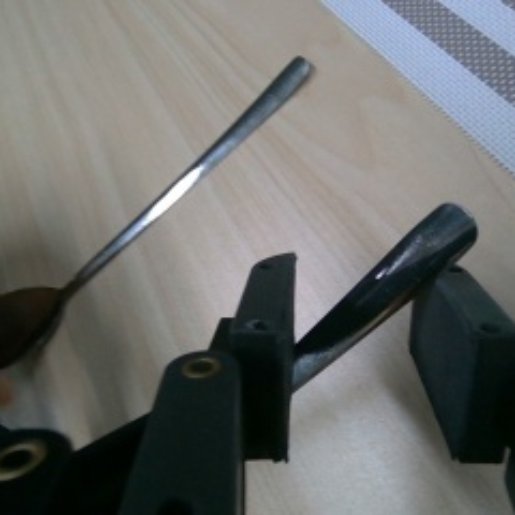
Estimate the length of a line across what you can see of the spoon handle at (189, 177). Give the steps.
Physical size ≈ 13.1 cm
Edges: (71, 295), (306, 63)
Size in pixels = sqrt((306 - 71)^2 + (295 - 63)^2) = 330 px
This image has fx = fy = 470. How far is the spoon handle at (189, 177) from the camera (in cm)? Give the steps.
Distance from the camera = focal length * physical size / size in pixels = 470 * 13.1 / 330 = 18.7 cm
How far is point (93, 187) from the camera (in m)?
0.20
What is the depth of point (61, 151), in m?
0.22
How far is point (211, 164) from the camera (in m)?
0.18
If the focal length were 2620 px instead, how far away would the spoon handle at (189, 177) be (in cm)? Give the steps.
Distance from the camera = focal length * physical size / size in pixels = 2620 * 13.1 / 330 = 104.0 cm
